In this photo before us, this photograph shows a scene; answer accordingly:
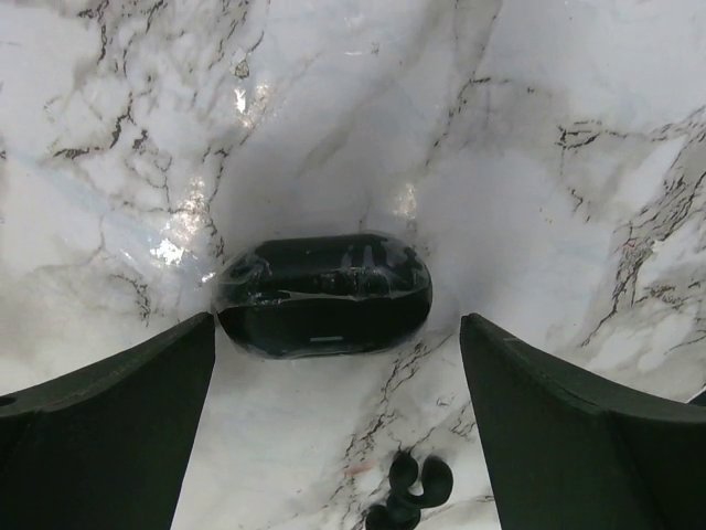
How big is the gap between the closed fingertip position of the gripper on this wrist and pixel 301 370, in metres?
0.028

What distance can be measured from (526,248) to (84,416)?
13.2 cm

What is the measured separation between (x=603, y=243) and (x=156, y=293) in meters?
0.155

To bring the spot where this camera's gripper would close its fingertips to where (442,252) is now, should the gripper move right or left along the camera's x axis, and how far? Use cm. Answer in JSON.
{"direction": "right", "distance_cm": 3.6}

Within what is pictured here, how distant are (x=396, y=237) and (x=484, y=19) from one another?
6.7cm

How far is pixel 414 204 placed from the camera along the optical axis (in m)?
0.139

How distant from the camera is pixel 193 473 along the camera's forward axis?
0.607 ft

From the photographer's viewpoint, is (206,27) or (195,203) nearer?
(206,27)

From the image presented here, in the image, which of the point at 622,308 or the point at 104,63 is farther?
the point at 622,308

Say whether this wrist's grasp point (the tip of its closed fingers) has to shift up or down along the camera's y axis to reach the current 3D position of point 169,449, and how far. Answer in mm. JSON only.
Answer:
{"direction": "down", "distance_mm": 28}

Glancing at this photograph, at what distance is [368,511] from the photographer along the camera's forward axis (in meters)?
0.197

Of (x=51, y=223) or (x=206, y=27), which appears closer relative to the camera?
(x=206, y=27)

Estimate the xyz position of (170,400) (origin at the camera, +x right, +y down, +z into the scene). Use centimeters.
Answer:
(-4.9, 3.4, 11.3)

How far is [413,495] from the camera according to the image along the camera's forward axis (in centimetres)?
18.7

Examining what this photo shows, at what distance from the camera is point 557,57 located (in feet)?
0.401

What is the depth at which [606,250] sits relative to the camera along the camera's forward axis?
14.8cm

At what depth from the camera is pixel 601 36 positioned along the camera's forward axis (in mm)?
120

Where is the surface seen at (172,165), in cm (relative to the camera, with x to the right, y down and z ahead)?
(-5.6, -3.2, 13.0)

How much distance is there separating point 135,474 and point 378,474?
0.120m

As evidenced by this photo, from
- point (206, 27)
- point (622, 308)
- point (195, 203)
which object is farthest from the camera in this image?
point (622, 308)

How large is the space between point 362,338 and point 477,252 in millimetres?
50

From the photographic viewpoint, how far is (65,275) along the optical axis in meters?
0.144

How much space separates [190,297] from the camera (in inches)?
5.88

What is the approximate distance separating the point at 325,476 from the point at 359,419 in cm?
3.6

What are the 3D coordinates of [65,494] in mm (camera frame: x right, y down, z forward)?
(-50, 38, 73)

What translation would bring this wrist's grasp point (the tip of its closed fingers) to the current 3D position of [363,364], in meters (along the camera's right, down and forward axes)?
(0.009, 0.017, 0.015)

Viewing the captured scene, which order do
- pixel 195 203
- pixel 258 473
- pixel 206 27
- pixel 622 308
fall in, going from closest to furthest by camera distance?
pixel 206 27
pixel 195 203
pixel 622 308
pixel 258 473
